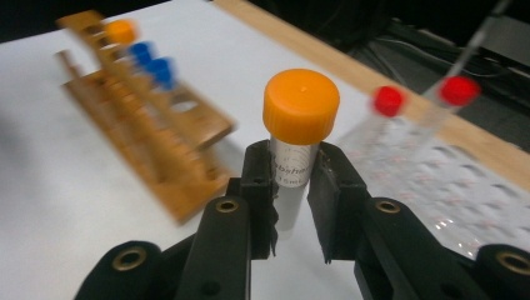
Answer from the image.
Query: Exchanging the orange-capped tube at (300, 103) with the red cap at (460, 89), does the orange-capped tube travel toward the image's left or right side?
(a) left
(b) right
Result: (b) right
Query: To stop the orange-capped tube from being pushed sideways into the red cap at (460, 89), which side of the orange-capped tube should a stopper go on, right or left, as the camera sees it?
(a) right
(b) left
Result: (a) right
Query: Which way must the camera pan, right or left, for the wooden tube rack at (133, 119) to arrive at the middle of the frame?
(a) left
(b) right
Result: (a) left
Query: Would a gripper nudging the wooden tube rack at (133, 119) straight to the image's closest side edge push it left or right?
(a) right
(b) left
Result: (b) left
